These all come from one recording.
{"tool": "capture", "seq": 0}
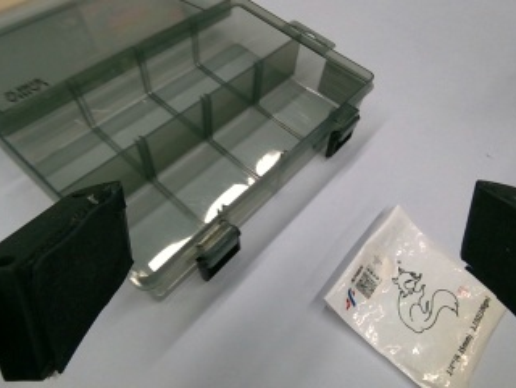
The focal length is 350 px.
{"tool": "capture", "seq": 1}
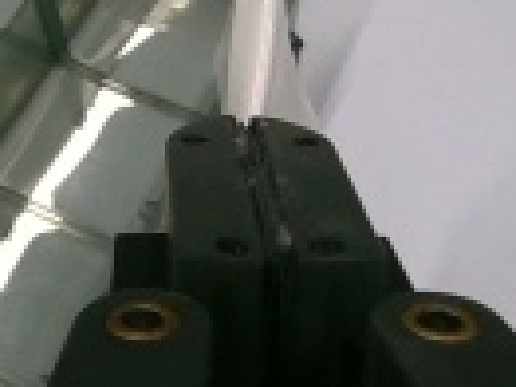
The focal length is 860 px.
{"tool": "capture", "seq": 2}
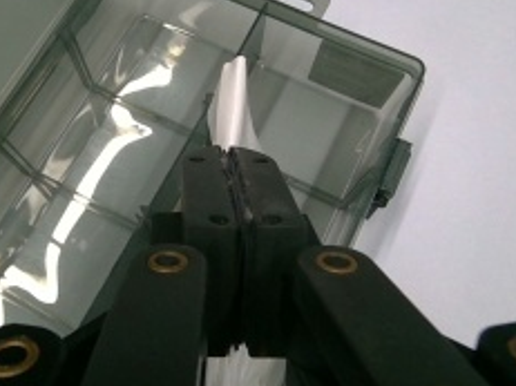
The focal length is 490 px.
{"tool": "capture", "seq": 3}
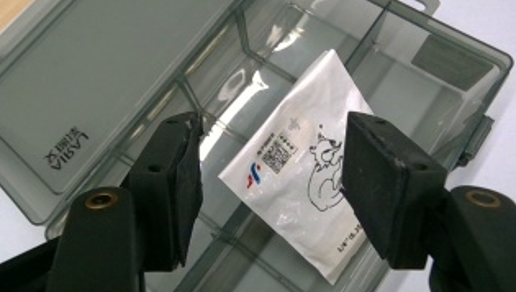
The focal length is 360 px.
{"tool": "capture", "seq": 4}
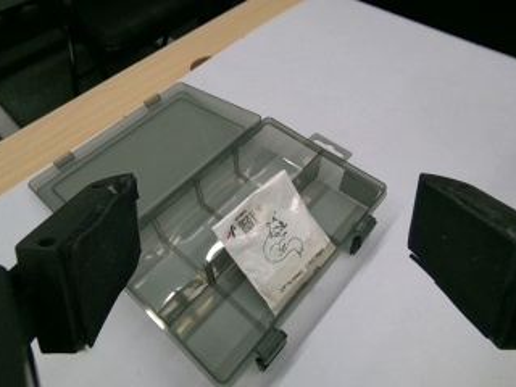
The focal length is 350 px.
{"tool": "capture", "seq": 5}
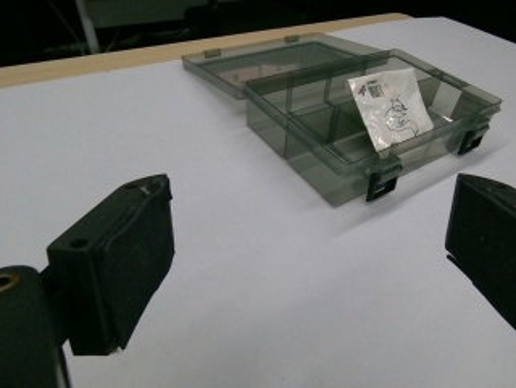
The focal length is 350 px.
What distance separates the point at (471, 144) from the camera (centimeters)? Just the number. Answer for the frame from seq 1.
26.6
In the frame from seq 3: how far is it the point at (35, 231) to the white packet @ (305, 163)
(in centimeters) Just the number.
15.8
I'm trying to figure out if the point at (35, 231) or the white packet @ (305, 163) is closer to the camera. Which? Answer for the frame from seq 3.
white packet @ (305, 163)
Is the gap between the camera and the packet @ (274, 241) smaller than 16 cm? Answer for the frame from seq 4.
No.
